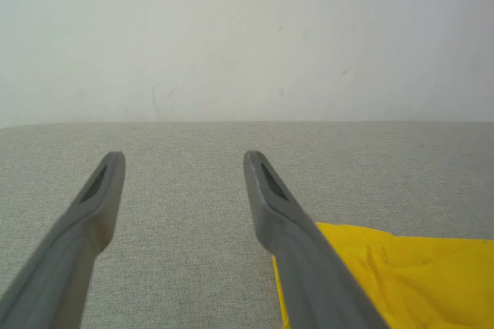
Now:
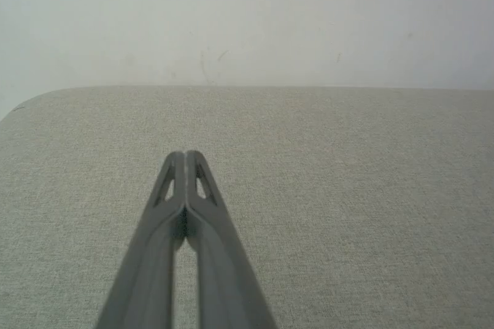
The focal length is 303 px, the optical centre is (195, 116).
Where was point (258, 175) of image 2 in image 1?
[188, 214]
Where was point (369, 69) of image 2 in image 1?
[311, 102]
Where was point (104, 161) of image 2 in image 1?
[37, 205]
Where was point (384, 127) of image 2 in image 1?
[311, 161]
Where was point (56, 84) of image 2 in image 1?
[5, 120]
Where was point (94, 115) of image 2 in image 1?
[35, 155]
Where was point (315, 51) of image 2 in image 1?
[260, 87]
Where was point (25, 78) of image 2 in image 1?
out of view
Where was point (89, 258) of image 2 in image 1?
hidden
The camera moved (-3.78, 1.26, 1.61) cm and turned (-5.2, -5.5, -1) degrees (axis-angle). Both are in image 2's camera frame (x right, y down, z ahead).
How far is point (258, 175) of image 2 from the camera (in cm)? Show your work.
Same point in image 1: (188, 214)
Lens distortion: small
Corrected for the turn = (188, 214) rotated by (5.2, 5.5, 1) degrees = (216, 185)
Shift in x = 216 - 258 = -42 px
Pixels from centre = 216 - 195 = 21 px
Depth = (focal length * move right - pixels from centre * move ahead) / shift = (303 * (-3.78) - 21 * 1.61) / (-42) = (-1145.34 - 33.81) / (-42) = -1179.15 / (-42) = 28.1 cm
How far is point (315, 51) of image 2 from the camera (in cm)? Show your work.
Same point in image 1: (260, 87)
Lens distortion: small
Corrected for the turn = (260, 87) rotated by (5.2, 5.5, 1) degrees = (293, 59)
Shift in x = 293 - 315 = -22 px
Pixels from centre = 293 - 195 = 98 px
Depth = (focal length * move right - pixels from centre * move ahead) / shift = (303 * (-3.78) - 98 * 1.61) / (-22) = (-1145.34 - 157.78) / (-22) = -1303.12 / (-22) = 59.2 cm
